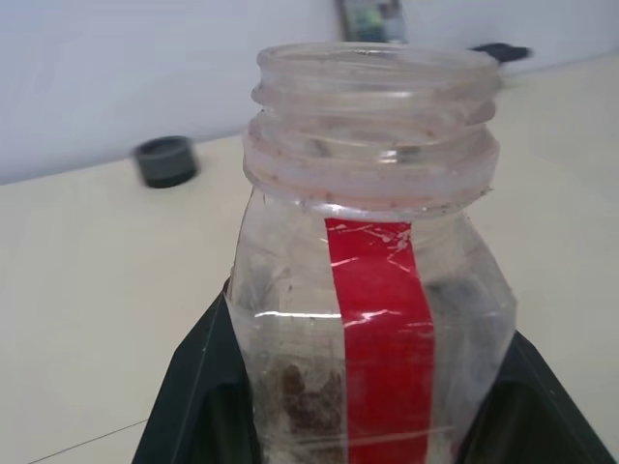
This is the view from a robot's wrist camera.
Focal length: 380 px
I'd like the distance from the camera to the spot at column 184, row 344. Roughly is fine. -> 7 cm, roughly.
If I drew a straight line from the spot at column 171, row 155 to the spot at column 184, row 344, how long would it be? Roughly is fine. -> They're about 39 cm apart.
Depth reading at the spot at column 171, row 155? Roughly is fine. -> Close to 42 cm.
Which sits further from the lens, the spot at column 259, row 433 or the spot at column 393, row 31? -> The spot at column 393, row 31, it's more distant.
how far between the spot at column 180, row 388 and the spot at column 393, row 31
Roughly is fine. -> The distance is about 55 cm.
